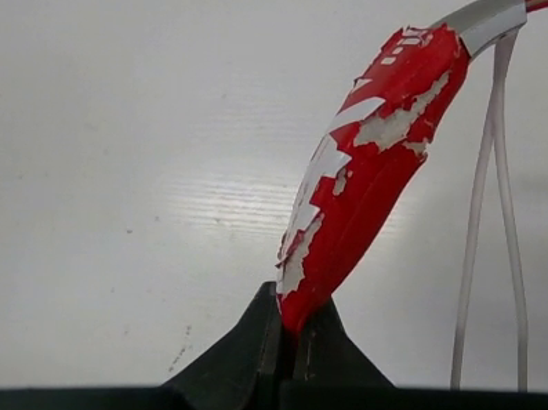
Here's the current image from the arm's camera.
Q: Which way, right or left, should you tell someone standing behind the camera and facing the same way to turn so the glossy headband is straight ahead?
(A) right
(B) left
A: A
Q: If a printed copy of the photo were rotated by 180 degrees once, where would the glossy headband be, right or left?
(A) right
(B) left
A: B
